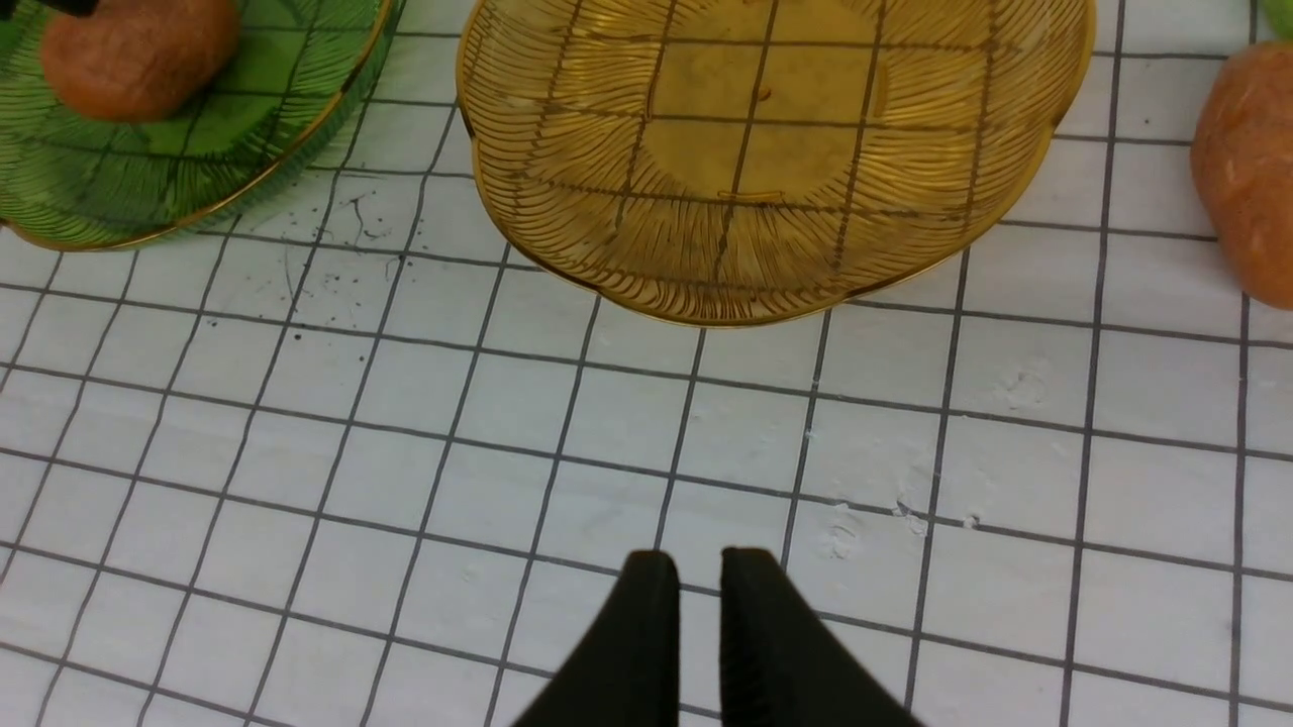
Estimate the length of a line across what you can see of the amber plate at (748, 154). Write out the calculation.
Physical size ≈ 22.0 cm
Opposite edges: (474, 163), (1039, 163)
Size in pixels = 1039 - 474 = 565 px
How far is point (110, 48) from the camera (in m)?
0.43
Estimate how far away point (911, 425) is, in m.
0.34
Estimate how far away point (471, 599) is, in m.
0.35
